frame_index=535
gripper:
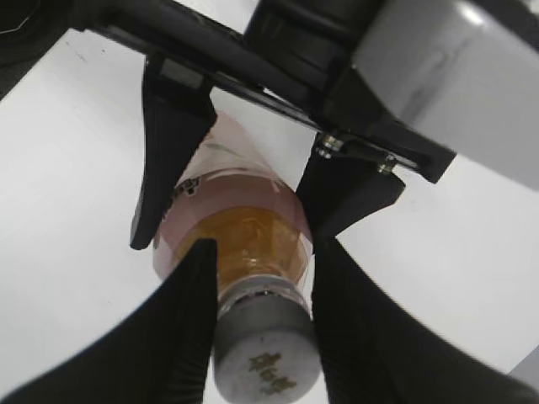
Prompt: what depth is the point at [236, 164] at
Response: About 15.2 cm.

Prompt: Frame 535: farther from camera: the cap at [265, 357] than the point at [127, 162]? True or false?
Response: False.

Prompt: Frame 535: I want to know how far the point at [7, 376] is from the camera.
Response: About 33.4 cm.

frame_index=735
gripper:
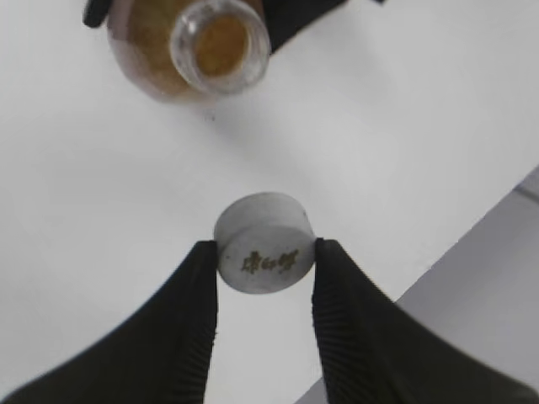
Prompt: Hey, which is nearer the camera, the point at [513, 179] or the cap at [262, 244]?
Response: The cap at [262, 244].

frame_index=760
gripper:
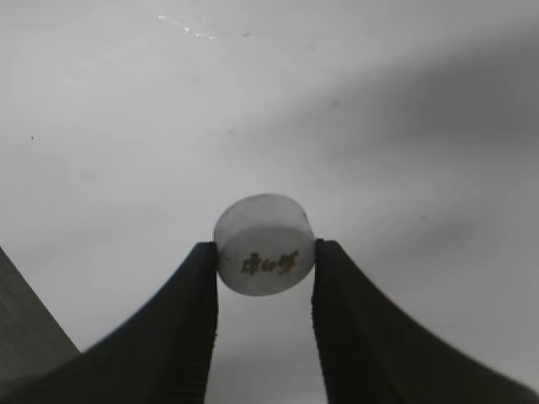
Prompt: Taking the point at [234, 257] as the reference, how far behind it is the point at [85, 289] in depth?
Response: About 13.9 cm.

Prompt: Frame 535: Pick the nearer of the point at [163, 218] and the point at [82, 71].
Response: The point at [163, 218].

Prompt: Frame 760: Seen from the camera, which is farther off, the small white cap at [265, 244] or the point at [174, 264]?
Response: The point at [174, 264].

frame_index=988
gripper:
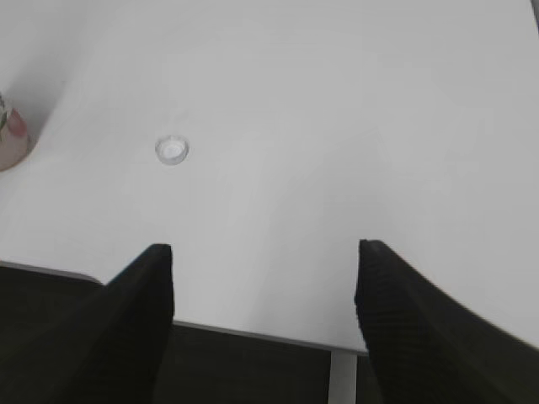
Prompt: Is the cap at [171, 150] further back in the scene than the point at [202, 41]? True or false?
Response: False.

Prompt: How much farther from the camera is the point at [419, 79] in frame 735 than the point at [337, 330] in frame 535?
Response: 30.7 cm.

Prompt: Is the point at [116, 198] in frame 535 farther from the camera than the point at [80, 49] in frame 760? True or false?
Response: True.

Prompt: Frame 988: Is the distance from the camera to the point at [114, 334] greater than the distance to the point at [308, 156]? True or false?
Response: False.

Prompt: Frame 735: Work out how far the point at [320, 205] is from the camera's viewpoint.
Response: About 41.9 cm.

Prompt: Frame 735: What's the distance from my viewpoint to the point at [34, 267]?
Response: About 35.0 cm.

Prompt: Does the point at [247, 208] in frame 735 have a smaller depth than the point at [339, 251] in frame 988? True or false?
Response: True.

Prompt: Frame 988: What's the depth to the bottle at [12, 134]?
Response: About 36.5 cm.

